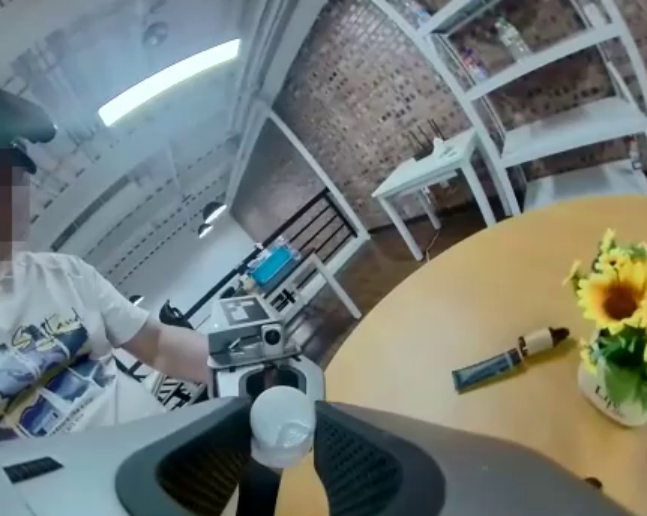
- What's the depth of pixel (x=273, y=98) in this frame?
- 9.3 feet
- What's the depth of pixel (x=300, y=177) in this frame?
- 12.7 feet
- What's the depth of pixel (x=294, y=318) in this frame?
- 9.3 feet
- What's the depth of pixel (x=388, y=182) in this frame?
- 6.5 feet
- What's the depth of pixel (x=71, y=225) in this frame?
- 6.4 feet
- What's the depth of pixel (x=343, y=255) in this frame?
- 11.2 feet
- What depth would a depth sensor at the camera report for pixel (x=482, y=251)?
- 1.8 feet
